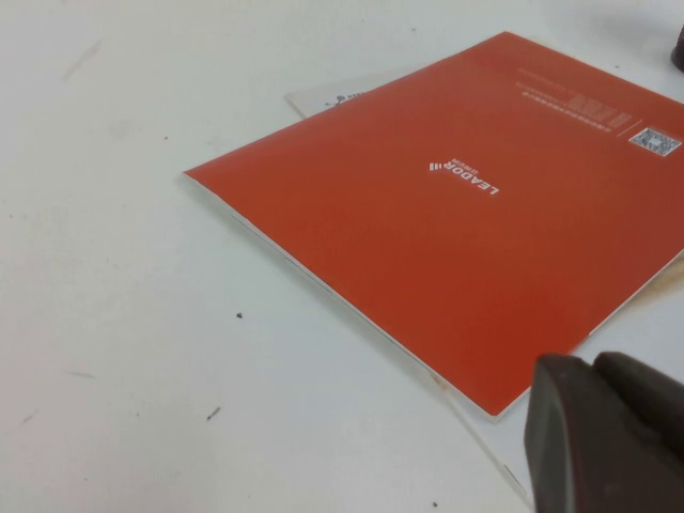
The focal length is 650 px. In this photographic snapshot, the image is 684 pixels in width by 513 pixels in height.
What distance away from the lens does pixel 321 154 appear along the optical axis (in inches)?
14.45

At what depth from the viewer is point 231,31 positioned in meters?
0.50

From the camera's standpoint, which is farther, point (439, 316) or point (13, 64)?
point (13, 64)

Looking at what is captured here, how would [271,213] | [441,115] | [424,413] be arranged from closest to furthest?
[424,413], [271,213], [441,115]

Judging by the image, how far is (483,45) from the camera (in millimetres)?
474

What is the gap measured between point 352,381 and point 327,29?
33.6 cm

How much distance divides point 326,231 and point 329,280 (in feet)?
0.11

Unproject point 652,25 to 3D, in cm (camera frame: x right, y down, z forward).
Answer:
(24.4, -18.9, 51.9)

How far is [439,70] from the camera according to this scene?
0.44 m

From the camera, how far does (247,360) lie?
275 millimetres

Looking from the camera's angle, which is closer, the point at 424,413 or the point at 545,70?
the point at 424,413

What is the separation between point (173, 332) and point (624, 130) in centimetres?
28.1

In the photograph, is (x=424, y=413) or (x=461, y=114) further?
(x=461, y=114)

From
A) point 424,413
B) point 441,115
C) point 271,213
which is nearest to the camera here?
point 424,413

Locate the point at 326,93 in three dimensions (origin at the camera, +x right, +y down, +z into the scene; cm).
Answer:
(-1.2, -11.4, 43.8)

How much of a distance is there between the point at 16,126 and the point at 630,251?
0.36 m

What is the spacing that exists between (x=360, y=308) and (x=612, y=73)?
292 millimetres

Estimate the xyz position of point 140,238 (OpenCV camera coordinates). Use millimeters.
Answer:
(-103, -12, 330)

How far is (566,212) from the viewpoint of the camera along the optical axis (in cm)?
32.8

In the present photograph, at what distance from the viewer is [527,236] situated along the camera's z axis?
0.31 m

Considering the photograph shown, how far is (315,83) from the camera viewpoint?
1.463ft

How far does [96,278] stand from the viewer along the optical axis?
31.2cm

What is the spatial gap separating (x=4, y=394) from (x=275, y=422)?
112 millimetres
